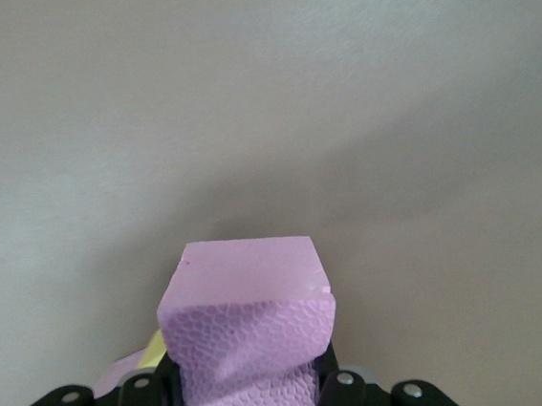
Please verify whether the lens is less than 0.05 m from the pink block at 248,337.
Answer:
no
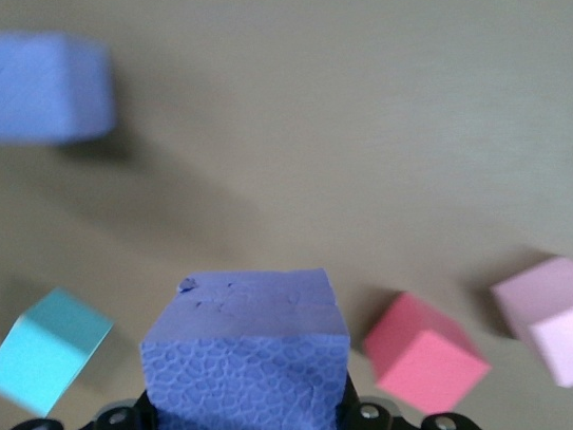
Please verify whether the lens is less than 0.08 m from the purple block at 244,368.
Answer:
no
